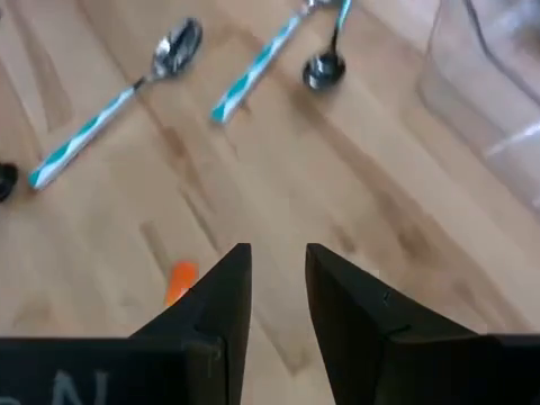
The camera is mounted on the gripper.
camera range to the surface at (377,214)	0.274 meters.
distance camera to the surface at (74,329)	0.268 meters.
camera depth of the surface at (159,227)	0.287 meters.
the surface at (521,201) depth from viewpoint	0.267 meters.
